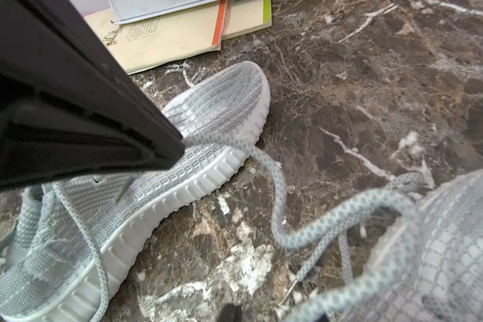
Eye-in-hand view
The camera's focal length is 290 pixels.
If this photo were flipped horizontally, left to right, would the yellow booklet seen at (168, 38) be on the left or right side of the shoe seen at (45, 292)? Left.
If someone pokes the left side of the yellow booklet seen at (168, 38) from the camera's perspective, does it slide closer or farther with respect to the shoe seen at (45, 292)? Farther.
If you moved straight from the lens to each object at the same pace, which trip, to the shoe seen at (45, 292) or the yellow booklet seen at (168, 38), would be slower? The yellow booklet.
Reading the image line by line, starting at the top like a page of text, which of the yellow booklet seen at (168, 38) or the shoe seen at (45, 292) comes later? The shoe.
